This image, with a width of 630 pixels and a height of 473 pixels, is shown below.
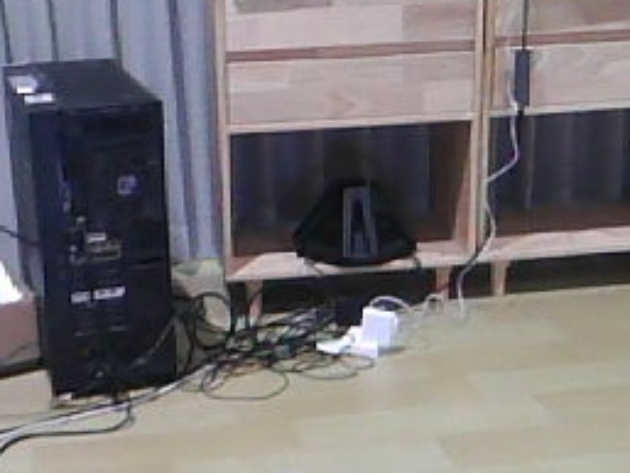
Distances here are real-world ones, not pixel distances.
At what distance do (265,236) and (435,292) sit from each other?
429 mm

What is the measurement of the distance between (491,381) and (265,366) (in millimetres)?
458

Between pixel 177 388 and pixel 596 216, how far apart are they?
1.228 metres

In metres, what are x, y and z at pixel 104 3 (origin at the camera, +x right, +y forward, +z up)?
(-0.498, 2.859, 0.550)

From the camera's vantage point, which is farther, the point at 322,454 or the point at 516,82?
the point at 516,82

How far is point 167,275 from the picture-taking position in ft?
7.723

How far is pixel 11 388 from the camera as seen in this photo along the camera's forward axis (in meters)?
2.407

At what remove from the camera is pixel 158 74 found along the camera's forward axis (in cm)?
294.0

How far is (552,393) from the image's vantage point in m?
2.371

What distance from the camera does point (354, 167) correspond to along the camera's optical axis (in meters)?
3.021

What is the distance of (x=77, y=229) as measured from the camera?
2261 mm

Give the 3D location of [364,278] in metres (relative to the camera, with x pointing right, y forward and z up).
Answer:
(0.115, 2.856, -0.099)

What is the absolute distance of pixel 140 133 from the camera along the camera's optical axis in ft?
7.336

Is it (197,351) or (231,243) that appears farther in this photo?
(231,243)

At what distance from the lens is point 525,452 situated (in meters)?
2.146

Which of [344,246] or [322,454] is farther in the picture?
[344,246]

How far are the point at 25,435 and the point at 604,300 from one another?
4.517 feet

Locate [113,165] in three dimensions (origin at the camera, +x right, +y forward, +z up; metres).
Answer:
(-0.374, 2.241, 0.132)

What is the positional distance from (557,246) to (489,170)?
0.262 metres

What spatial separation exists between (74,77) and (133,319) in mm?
523

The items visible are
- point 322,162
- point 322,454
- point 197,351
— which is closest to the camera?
point 322,454

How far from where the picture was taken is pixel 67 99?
2258mm

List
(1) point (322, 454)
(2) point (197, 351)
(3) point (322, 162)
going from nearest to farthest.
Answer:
(1) point (322, 454) < (2) point (197, 351) < (3) point (322, 162)
